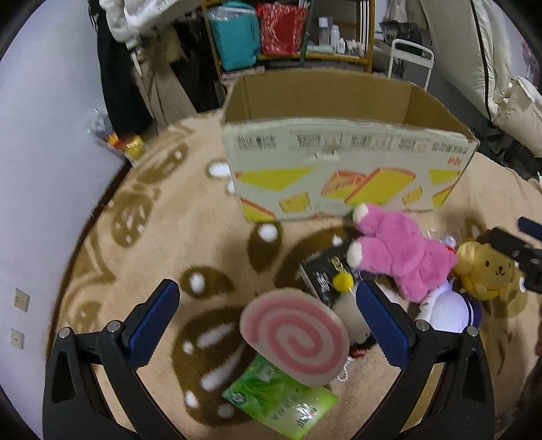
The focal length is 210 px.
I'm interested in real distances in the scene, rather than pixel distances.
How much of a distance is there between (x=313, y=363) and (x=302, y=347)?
0.01 m

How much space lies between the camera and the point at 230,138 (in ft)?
0.42

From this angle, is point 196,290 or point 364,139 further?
point 196,290

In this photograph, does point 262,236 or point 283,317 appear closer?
point 283,317

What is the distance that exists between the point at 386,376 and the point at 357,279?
0.10m

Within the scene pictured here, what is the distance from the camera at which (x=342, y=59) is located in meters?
0.65

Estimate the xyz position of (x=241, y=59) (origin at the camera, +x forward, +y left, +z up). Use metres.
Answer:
(0.676, 0.109, 0.672)

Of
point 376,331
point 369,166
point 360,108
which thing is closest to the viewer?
point 376,331

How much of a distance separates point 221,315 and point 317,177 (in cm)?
14.3

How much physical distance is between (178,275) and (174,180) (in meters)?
0.15

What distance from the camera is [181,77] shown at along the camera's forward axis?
75.0 cm

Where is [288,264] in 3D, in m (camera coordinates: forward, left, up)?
(0.192, -0.019, -0.041)

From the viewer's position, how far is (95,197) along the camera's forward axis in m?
0.81

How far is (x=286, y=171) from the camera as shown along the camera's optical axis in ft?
0.51

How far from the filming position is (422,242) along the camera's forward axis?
141 mm

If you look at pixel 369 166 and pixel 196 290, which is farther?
pixel 196 290

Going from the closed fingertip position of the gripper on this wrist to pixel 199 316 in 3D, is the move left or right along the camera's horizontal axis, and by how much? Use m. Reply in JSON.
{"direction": "left", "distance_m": 0.062}

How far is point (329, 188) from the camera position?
0.17 meters

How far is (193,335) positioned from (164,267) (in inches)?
3.09

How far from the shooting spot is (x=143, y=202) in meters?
0.27

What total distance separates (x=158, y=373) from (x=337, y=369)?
164 mm

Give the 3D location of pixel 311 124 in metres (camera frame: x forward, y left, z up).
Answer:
(0.119, -0.027, 0.060)

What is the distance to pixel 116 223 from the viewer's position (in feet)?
0.84

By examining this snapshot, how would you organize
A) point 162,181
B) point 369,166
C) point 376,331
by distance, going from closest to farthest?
point 376,331
point 369,166
point 162,181

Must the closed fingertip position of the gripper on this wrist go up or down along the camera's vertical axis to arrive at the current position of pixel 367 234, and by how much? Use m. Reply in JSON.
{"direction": "up", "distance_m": 0.023}

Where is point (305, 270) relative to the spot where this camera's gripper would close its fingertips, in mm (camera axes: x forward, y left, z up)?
(38, -31, -7)

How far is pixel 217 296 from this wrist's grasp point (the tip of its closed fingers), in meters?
0.07
